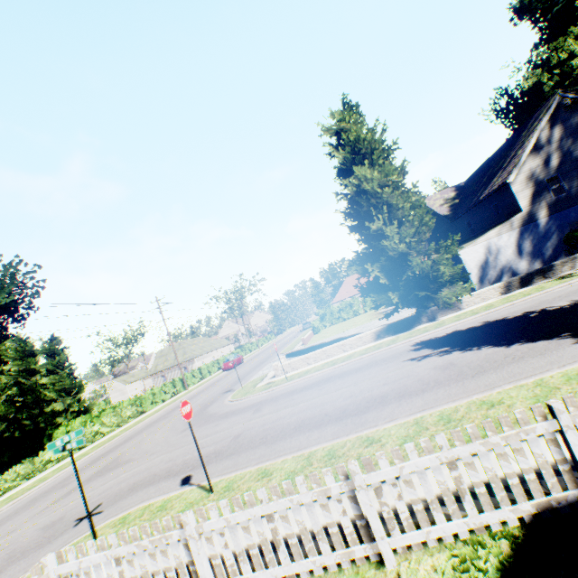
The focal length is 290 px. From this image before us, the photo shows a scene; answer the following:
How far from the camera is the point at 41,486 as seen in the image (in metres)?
15.2

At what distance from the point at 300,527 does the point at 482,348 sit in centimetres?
906

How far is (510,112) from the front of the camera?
2845 cm

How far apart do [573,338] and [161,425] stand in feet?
68.8

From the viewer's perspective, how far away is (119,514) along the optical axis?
8102 millimetres

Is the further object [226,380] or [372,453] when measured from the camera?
[226,380]

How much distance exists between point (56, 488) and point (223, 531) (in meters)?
15.1

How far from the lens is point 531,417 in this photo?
17.1 feet

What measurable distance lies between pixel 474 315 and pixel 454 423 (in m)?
10.9

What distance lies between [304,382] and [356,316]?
1335 inches

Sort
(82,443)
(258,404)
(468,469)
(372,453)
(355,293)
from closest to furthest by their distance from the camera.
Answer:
(468,469)
(372,453)
(82,443)
(258,404)
(355,293)

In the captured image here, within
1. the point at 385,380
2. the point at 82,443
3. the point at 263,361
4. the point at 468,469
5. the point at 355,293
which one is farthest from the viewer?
the point at 355,293

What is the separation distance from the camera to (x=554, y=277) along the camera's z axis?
16.5 m

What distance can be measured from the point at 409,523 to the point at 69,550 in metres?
5.10

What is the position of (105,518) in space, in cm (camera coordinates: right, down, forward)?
(-520, 650, 817)

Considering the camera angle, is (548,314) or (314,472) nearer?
(314,472)

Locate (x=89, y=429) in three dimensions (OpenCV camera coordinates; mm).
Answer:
(-15590, 10994, 22625)

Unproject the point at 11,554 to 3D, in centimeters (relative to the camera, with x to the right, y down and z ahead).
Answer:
(-797, 761, 830)

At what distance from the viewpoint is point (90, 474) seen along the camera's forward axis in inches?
537

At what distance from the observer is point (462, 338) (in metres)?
12.1

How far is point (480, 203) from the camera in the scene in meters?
25.0

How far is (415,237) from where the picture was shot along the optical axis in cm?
1881

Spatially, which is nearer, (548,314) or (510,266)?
(548,314)
